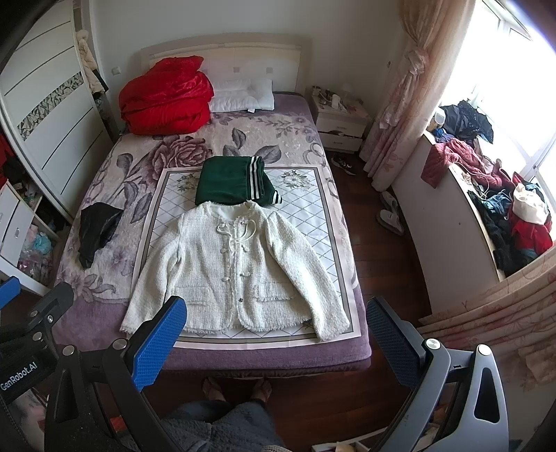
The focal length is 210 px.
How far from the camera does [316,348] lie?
0.56 m

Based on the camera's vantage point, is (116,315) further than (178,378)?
No

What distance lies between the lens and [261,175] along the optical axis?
0.84m

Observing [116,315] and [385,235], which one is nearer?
[116,315]

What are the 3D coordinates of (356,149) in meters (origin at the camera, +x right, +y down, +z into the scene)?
(0.675, -0.733, 1.648)

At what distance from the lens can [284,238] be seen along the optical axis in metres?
0.73

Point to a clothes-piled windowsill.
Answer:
(493, 195)

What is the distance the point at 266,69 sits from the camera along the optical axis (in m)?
1.20

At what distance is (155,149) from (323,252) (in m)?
1.02

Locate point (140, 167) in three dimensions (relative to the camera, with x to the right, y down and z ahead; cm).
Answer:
(-70.9, -35.1, 91.4)

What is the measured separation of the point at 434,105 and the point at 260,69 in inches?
46.21

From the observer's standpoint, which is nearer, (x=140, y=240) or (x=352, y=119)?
(x=140, y=240)

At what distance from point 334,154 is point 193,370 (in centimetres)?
172.0

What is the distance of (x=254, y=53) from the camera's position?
42.11 inches

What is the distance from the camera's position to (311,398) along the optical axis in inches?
30.60

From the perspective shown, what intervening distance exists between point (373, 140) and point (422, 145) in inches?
17.25

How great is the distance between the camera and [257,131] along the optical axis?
1.09 m

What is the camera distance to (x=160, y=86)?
82.3cm
